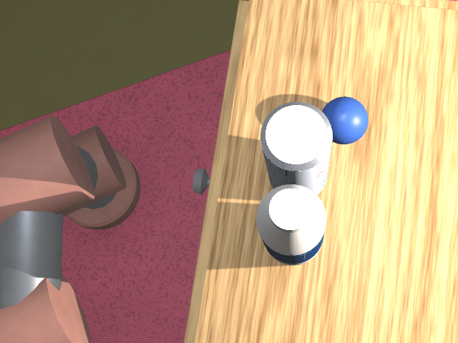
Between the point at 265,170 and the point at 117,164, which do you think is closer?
the point at 265,170

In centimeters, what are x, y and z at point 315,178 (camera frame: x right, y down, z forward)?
(6.8, 0.5, 55.7)

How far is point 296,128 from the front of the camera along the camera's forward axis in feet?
1.696

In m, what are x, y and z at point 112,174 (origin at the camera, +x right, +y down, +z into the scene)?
(-0.144, 0.004, 0.875)

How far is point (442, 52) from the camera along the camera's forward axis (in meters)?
0.657

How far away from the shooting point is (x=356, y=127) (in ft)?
2.007

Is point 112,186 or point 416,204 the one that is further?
point 112,186

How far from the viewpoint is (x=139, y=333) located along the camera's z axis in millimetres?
970

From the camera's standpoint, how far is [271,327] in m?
0.618

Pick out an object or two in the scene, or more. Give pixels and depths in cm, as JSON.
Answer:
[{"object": "ball", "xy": [346, 119], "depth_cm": 60.9}, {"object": "bottle", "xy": [291, 224], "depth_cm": 49.7}]

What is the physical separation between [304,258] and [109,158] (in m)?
0.386

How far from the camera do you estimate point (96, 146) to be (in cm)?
87.1

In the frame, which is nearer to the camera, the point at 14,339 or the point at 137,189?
the point at 14,339

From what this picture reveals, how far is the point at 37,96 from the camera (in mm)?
2027

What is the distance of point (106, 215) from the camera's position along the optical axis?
976 millimetres

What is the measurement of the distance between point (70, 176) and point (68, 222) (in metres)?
0.394

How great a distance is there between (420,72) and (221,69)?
1.431 ft

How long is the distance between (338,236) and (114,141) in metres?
0.497
